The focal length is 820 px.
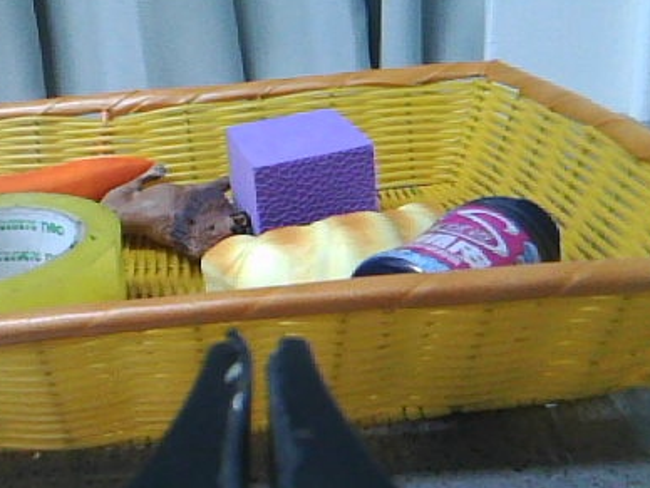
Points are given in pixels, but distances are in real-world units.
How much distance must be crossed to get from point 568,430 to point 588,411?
13 millimetres

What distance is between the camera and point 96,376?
0.803ft

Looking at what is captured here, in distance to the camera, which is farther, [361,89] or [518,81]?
[361,89]

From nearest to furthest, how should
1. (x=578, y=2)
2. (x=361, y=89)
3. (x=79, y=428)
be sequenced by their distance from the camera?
(x=79, y=428) < (x=361, y=89) < (x=578, y=2)

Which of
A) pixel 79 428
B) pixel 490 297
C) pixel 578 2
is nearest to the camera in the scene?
pixel 490 297

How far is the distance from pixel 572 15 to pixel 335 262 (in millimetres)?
399

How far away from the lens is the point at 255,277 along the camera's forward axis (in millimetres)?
339

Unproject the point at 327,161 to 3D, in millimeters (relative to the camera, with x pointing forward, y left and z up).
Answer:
(378, -1, 38)

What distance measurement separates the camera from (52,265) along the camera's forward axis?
291 mm

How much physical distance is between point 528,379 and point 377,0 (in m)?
0.43

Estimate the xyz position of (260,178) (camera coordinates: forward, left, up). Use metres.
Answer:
(0.371, 0.029, 0.030)

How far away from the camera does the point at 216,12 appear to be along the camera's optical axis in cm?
61.7

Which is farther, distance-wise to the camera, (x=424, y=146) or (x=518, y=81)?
(x=424, y=146)

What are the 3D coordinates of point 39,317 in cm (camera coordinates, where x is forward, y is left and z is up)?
(22.2, 7.8, -2.0)

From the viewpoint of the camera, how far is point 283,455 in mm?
84

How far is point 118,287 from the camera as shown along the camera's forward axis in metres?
0.31

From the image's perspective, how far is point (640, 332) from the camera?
26.1cm

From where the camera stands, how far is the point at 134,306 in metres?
0.23

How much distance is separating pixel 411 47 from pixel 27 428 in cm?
46.2

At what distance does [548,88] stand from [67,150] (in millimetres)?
270

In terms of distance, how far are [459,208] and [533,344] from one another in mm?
81

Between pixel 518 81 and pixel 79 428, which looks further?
pixel 518 81

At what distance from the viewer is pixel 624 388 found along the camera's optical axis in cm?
28.5
